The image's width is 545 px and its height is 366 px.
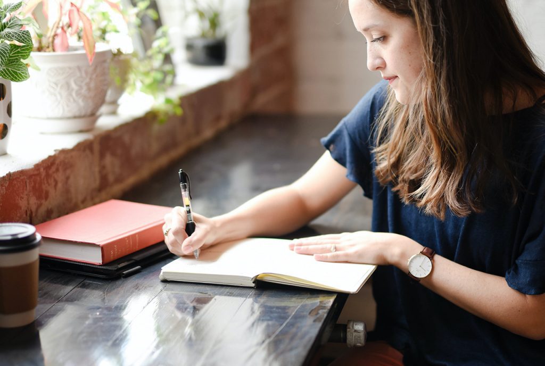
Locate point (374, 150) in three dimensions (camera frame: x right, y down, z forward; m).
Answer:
(0.22, -0.07, 1.35)

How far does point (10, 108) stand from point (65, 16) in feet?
0.85

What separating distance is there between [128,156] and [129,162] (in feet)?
0.07

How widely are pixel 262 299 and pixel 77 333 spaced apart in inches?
11.8

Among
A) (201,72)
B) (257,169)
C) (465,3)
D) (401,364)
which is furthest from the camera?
(201,72)

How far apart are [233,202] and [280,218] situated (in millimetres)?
253

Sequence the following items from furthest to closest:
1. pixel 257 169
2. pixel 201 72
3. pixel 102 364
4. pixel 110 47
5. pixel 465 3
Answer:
pixel 201 72 > pixel 257 169 > pixel 110 47 > pixel 465 3 > pixel 102 364

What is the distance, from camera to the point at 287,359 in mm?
864

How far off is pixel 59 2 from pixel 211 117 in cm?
116

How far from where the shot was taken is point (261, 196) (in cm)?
142

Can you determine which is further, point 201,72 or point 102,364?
point 201,72

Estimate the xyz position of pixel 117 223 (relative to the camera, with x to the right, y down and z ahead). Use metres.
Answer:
(-0.32, 0.08, 1.28)

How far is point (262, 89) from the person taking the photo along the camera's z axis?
3.11 metres

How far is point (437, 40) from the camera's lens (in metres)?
1.07

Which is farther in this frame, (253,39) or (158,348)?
(253,39)

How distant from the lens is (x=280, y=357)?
0.87 meters

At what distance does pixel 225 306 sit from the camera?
1.03 meters

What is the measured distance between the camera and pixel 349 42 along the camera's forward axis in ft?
11.0

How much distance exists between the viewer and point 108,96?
1793 mm

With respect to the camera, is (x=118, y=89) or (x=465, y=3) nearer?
(x=465, y=3)

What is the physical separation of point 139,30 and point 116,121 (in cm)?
37

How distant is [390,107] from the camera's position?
4.35 ft

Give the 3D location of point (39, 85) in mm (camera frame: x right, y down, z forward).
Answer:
(-534, -224, 1433)
